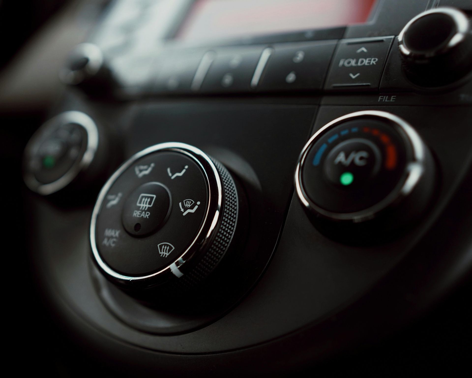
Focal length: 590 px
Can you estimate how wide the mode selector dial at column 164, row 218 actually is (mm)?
61
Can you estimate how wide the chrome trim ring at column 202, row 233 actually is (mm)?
56
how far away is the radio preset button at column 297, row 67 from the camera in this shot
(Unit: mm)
252
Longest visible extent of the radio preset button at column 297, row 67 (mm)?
36
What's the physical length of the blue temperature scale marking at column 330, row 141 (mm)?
19
